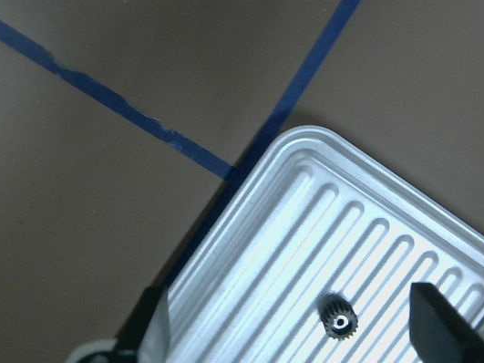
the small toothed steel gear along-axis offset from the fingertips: 3.8 inches.
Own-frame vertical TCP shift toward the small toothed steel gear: Down.
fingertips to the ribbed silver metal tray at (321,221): 4.2 inches.
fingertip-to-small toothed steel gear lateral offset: Right 1.6 inches.
